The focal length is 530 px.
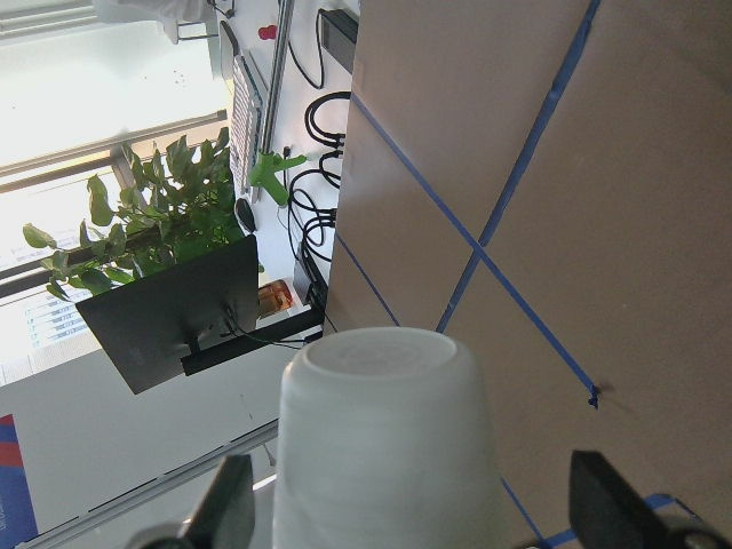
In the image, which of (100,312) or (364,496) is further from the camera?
(100,312)

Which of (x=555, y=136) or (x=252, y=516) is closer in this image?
(x=252, y=516)

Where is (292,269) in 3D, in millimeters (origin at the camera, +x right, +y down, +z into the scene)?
(-194, -13, 1354)

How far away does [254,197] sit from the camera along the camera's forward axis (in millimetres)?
1390

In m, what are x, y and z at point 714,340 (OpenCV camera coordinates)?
(0.204, 0.039, 0.312)

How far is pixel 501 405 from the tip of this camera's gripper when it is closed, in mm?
418

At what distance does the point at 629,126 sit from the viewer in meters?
0.310

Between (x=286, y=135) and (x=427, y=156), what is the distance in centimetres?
61.6

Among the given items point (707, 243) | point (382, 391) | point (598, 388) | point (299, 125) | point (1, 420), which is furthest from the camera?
point (1, 420)

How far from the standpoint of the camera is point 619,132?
31.7cm

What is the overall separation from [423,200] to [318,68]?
1.242 ft

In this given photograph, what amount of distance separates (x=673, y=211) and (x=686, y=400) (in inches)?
5.10

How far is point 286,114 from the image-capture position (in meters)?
1.018

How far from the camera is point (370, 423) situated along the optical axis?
0.138m

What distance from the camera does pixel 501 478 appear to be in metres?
0.609

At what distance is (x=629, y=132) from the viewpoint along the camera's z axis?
311 millimetres

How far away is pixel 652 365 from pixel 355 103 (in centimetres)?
40.0

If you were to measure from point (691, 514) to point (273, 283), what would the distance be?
123.8 centimetres

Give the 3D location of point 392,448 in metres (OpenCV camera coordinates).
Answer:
(0.006, 0.045, 0.136)

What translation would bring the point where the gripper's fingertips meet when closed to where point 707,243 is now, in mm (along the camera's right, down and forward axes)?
(177, -75, 135)

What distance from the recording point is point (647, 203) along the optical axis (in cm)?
31.8

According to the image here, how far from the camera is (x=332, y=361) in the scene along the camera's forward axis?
0.522ft

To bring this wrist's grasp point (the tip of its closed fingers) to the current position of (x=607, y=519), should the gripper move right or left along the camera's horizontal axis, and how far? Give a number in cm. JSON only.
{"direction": "right", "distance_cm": 4.4}

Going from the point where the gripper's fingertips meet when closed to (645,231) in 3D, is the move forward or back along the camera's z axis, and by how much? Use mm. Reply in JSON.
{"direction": "forward", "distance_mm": 166}

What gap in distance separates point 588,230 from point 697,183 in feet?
0.278

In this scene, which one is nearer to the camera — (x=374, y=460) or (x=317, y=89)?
(x=374, y=460)

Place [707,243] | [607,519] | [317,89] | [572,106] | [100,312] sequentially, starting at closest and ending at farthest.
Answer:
[607,519] → [707,243] → [572,106] → [317,89] → [100,312]
